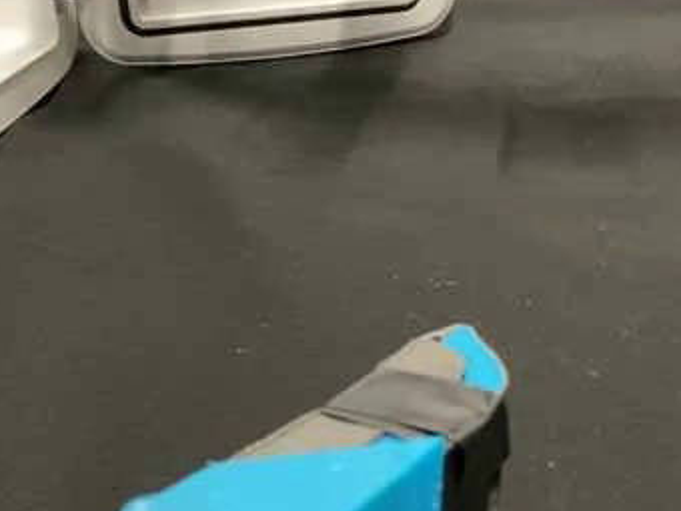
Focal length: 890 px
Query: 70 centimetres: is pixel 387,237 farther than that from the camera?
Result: nope
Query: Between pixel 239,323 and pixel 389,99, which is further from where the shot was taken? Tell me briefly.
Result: Looks like pixel 389,99.
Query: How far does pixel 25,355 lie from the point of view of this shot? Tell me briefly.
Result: I'd say 31.9 centimetres.
